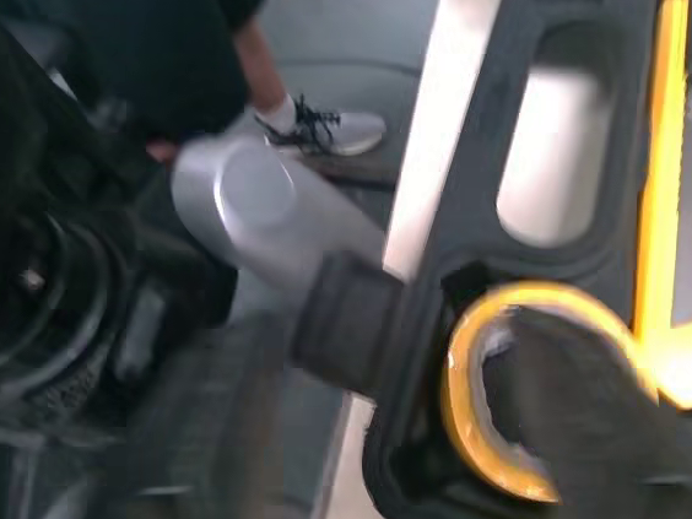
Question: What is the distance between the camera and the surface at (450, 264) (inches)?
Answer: 5

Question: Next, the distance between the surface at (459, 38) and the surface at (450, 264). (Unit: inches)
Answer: 4

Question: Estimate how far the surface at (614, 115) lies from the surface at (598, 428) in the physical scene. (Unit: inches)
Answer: 5

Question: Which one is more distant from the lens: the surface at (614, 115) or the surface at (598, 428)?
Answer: surface at (614, 115)

